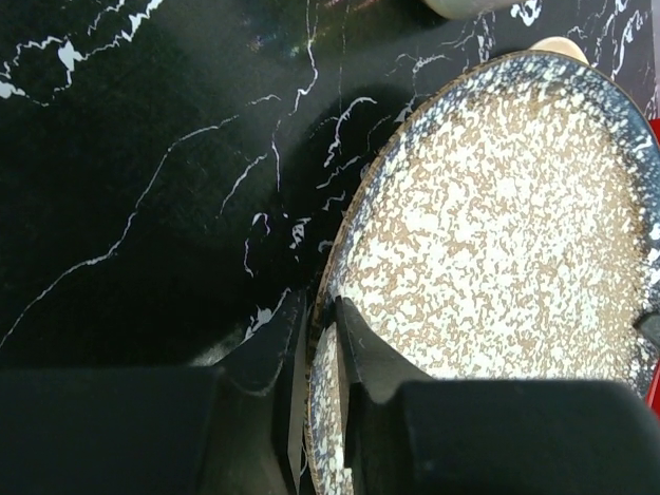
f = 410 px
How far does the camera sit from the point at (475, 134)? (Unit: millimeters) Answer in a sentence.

The range from the camera to the point at (475, 134) is 175 mm.

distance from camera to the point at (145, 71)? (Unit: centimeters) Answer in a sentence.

The distance between the lens and the point at (145, 71) is 11.5 cm.

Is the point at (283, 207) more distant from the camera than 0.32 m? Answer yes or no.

no

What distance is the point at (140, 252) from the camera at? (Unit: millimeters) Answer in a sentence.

In camera coordinates, the point at (140, 252) has a depth of 120 mm.

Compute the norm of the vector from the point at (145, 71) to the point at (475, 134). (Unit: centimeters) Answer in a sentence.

The point at (145, 71) and the point at (475, 134) are 12.8 cm apart.

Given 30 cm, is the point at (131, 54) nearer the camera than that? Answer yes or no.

yes

